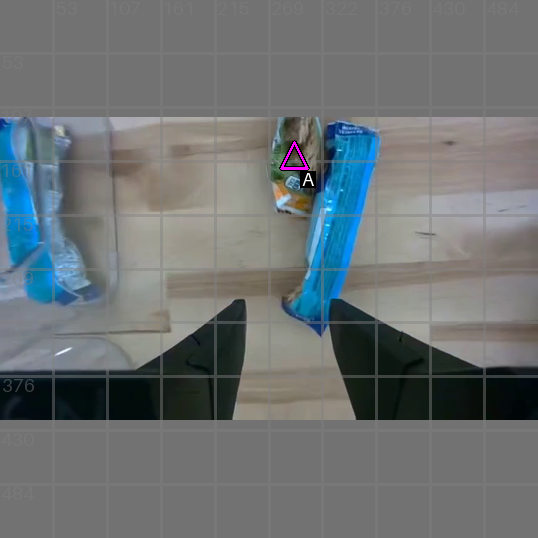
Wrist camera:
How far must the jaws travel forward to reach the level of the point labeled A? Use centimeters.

7.7 cm

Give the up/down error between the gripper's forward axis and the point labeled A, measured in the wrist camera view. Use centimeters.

6.2 cm up

